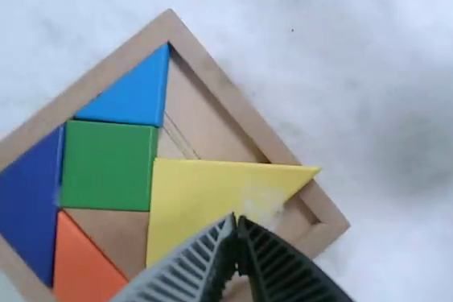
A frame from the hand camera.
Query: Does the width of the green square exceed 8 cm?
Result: No.
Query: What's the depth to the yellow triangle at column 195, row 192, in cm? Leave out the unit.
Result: 15.0
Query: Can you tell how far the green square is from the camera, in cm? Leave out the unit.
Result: 14.8
